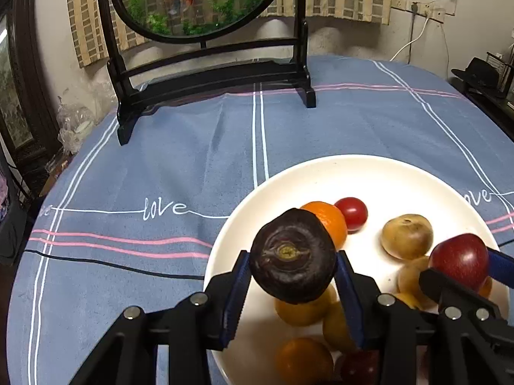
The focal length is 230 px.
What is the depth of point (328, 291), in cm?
13.9
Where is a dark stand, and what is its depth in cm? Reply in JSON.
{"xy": [292, 73], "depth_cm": 38.8}
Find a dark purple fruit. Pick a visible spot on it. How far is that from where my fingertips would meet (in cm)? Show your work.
Where the fingertips would meet: pixel (291, 256), depth ≈ 13.1 cm
Dark purple fruit: pixel (292, 253), depth ≈ 10.8 cm
Forward = object depth - fingertip depth = 10.8 - 13.1 = -2.3 cm
Right of the fingertips ≈ 0.1 cm
Down from the fingertips ≈ -0.7 cm
Distance = sqrt(forward^2 + right^2 + down^2) = sqrt((-2.3)^2 + 0.1^2 + (-0.7)^2) = 2.4 cm
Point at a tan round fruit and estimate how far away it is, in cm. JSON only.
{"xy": [408, 235], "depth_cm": 15.9}
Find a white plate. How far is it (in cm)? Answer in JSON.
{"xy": [393, 187], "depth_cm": 22.3}
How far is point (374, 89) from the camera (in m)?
0.40
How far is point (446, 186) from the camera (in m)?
0.20
